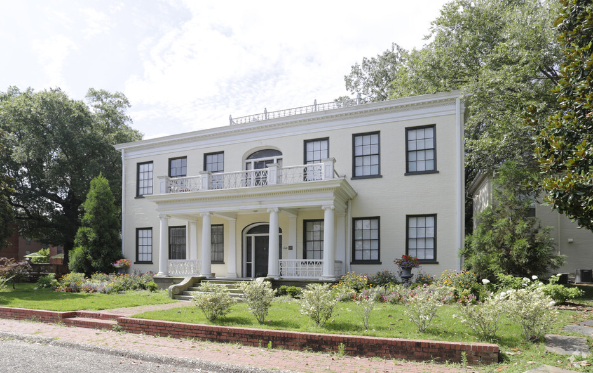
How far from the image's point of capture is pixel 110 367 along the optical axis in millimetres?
7246

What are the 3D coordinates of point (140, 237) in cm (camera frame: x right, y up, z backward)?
(-852, -279, -2212)

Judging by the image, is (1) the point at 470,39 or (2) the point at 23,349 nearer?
(2) the point at 23,349

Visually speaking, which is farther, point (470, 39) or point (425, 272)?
point (470, 39)

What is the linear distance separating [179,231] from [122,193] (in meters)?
4.30

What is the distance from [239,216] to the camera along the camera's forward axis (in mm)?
19312

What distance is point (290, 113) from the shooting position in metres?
20.1

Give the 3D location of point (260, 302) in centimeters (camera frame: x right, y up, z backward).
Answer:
(-85, -273, -951)

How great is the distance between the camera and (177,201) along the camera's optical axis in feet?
60.0

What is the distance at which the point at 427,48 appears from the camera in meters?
22.2

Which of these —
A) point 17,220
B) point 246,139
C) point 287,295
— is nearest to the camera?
point 287,295

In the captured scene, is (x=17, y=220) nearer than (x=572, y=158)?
No

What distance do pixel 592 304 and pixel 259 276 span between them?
12364 mm

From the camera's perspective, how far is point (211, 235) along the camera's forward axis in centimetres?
1986

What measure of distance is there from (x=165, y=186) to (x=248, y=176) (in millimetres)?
3851

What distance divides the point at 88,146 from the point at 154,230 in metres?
9.73

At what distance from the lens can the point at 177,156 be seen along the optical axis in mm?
21547

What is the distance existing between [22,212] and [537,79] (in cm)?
3183

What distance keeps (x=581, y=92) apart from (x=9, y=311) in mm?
15767

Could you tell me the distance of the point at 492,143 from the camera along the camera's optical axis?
16.5 meters

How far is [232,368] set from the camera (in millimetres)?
6867

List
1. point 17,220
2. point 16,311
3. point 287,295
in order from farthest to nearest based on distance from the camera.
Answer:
point 17,220 > point 287,295 > point 16,311

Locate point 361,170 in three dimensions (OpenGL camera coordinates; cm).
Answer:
(286, 71, -1772)
